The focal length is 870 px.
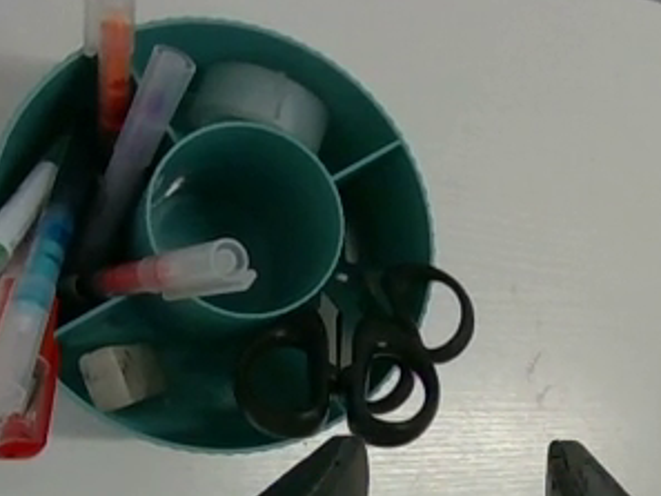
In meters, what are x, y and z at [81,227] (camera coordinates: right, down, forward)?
(-0.080, -0.005, 0.306)

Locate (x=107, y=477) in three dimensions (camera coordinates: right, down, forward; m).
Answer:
(-0.091, 0.095, 0.371)

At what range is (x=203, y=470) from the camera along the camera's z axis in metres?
0.381

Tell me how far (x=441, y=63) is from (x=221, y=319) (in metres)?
0.224

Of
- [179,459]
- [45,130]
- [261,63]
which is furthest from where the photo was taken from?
[179,459]

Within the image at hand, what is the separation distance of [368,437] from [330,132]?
0.426 feet

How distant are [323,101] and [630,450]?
252 millimetres

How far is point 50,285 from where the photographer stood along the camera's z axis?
265 mm

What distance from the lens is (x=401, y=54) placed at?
44.7cm

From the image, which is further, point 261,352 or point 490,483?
point 490,483

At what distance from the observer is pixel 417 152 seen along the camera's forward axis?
439 mm

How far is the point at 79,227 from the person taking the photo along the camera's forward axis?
0.306 meters

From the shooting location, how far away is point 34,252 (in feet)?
0.895

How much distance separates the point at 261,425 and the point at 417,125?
223mm

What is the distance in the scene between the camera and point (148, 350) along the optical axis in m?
0.332

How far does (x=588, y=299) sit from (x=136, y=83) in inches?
10.24

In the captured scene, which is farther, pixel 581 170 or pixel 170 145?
pixel 581 170

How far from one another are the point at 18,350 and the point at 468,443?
23.6 centimetres

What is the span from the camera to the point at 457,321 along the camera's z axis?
427 mm

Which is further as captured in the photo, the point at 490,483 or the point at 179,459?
the point at 490,483

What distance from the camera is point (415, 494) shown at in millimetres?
405

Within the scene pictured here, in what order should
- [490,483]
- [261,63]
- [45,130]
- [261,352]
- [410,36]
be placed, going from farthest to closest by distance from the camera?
[410,36]
[490,483]
[261,63]
[45,130]
[261,352]

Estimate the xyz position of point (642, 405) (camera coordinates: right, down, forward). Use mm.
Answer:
(169, 85, 450)
